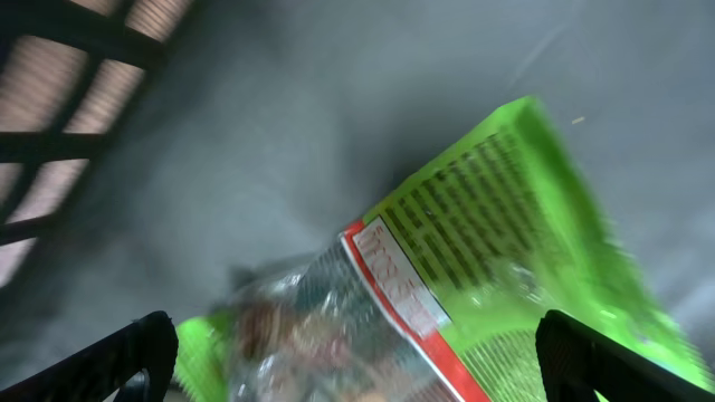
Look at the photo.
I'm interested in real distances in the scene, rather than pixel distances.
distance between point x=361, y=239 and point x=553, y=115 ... 9 centimeters.
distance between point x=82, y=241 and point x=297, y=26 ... 12 centimeters.
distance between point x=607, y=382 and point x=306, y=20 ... 13 centimeters.
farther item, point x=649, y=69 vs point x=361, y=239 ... Point x=649, y=69.
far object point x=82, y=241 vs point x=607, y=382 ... Point x=82, y=241.
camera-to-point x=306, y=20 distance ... 13 centimeters.
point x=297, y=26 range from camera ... 13 centimeters.
